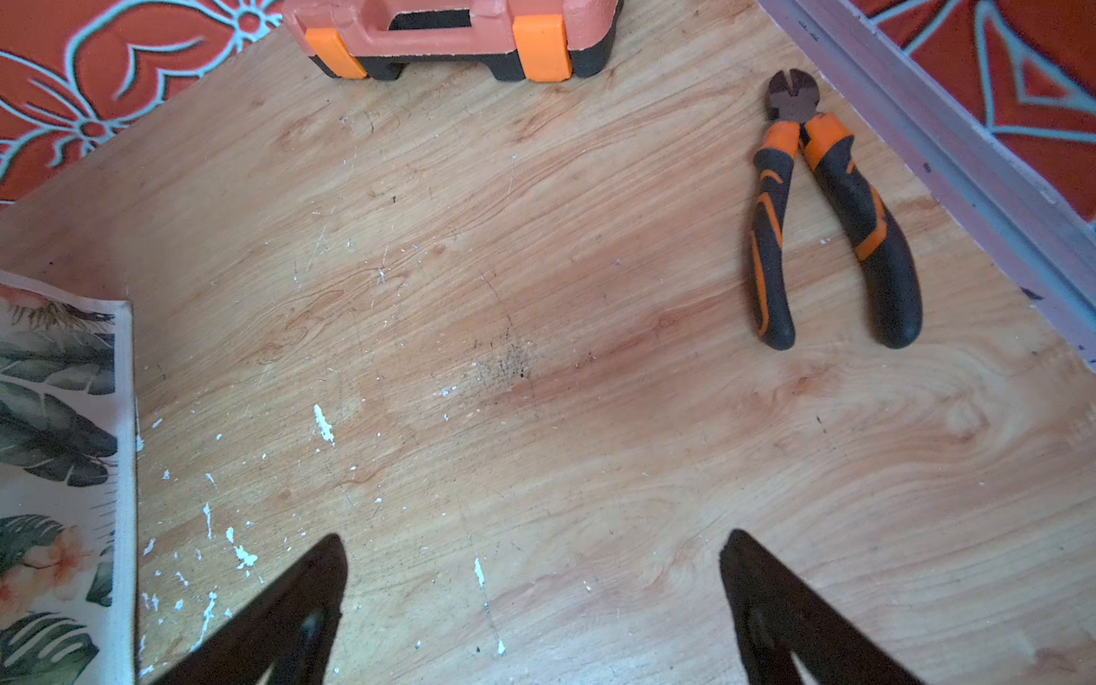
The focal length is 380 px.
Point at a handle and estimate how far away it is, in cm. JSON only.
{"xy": [873, 232], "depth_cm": 18.6}
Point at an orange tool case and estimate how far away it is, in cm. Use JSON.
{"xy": [534, 39], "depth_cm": 25.3}
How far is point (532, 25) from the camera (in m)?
0.247
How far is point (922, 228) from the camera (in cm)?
19.8
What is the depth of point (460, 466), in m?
0.229
